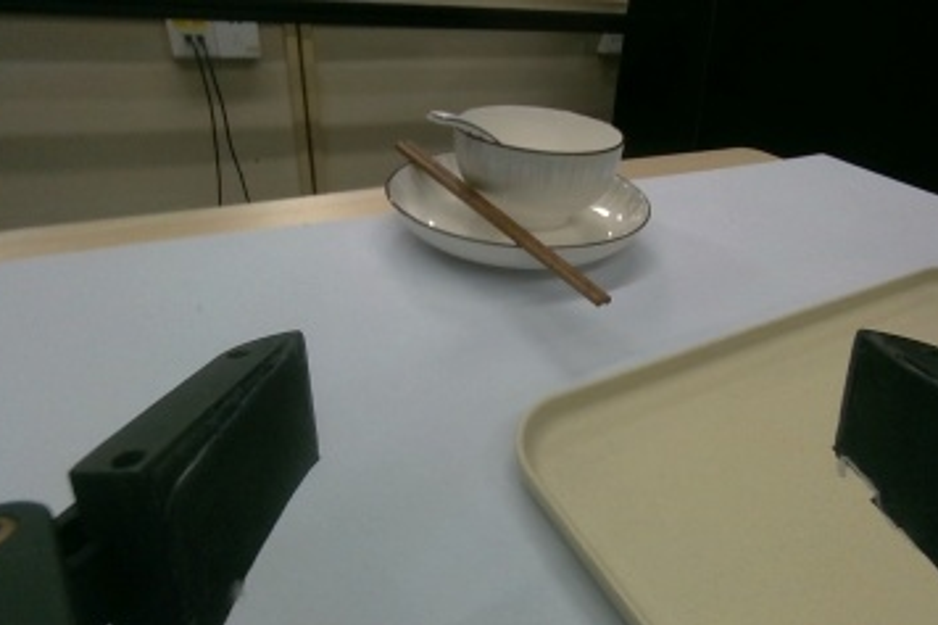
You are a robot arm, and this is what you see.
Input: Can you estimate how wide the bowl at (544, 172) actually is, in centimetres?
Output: Approx. 10.1 centimetres.
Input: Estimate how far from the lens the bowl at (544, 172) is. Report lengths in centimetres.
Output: Approx. 34.4 centimetres.
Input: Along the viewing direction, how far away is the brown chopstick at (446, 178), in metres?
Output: Approx. 0.365 metres.
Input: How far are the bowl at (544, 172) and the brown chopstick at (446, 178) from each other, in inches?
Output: Approx. 2.6 inches.
